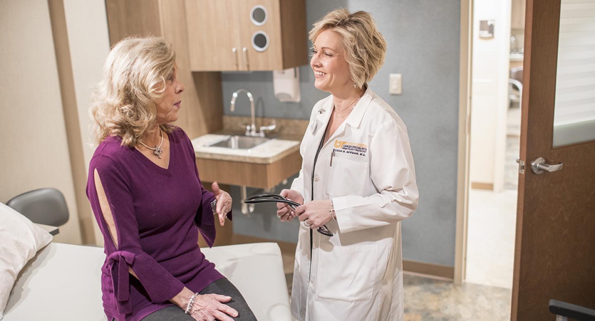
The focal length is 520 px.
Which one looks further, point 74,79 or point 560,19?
point 74,79

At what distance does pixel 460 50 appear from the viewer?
113 inches

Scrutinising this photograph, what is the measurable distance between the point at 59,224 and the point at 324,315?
1.55 m

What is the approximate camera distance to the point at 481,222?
13.9ft

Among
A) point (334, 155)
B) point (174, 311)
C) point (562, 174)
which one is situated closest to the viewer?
point (174, 311)

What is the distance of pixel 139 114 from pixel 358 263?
0.89 metres

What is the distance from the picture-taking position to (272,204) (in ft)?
12.1

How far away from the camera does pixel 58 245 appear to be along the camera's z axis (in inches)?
87.5

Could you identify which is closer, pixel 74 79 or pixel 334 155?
pixel 334 155

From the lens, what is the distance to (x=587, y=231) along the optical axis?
237cm

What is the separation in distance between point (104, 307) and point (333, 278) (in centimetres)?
77

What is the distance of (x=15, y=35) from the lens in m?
2.49

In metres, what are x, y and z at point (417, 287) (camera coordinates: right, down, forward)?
(0.74, 0.78, 3.17)

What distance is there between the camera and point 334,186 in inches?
71.6

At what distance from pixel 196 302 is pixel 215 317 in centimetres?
7

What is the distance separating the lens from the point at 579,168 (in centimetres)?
228

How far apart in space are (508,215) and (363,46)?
3.16m

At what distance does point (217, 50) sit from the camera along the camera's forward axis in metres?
3.22

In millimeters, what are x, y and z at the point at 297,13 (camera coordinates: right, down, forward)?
(-1, -905, 3180)

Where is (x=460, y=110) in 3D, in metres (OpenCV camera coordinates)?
(0.93, -0.29, 2.96)

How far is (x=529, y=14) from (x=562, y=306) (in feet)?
3.63

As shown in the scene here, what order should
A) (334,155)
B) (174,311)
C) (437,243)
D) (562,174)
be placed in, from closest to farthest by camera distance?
1. (174,311)
2. (334,155)
3. (562,174)
4. (437,243)
